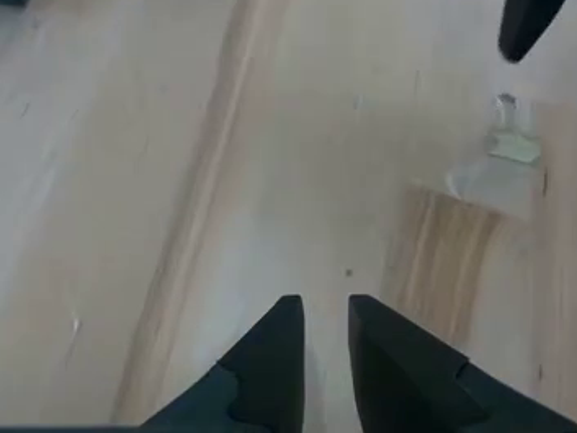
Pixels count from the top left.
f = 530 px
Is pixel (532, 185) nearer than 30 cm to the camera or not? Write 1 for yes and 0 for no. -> 1
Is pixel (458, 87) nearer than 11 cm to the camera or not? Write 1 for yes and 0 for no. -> 0
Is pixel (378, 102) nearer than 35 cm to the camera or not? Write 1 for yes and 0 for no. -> 1
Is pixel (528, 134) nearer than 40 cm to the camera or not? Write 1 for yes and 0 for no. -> 1
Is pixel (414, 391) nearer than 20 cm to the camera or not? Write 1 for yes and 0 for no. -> 1
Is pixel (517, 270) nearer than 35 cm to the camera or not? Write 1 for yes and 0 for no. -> 1
